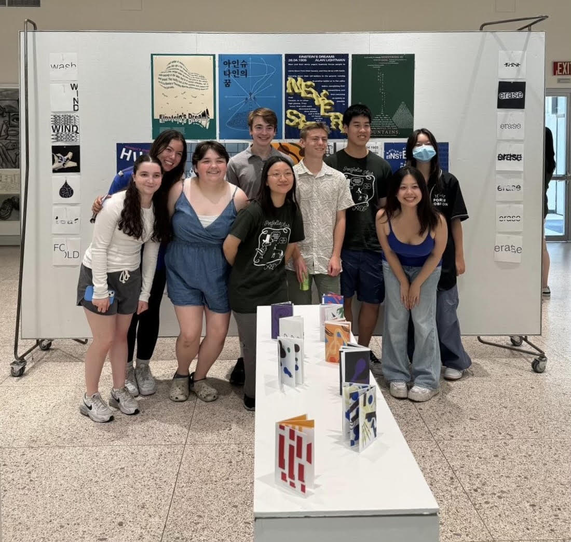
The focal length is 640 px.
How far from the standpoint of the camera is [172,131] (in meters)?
3.58

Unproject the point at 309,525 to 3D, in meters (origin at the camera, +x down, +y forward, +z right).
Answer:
(0.54, 1.37, 0.05)

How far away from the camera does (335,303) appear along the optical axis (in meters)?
2.66

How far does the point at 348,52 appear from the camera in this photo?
14.0 feet

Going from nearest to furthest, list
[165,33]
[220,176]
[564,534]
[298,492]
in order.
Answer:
[298,492] < [564,534] < [220,176] < [165,33]

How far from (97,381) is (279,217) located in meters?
1.32

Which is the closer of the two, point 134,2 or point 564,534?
point 564,534

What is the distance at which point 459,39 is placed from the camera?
14.1ft

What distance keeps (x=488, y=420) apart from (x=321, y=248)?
136 cm

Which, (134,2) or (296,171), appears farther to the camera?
(134,2)

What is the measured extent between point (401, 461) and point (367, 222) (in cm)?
255

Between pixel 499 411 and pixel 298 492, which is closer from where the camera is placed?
pixel 298 492

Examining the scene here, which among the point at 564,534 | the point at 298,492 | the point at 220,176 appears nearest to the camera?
the point at 298,492

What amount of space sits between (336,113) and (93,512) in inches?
115

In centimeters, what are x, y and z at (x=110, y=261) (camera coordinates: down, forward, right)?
(-5, 329, -90)

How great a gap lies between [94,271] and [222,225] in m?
0.71

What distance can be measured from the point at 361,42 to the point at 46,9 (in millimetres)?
6810

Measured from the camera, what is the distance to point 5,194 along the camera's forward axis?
10.5 m

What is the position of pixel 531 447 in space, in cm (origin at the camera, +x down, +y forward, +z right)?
(84, 304, 117)

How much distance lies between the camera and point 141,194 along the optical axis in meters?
3.31

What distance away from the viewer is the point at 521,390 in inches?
152

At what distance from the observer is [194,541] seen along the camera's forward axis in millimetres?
2273

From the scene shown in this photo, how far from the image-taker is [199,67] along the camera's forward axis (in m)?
4.25
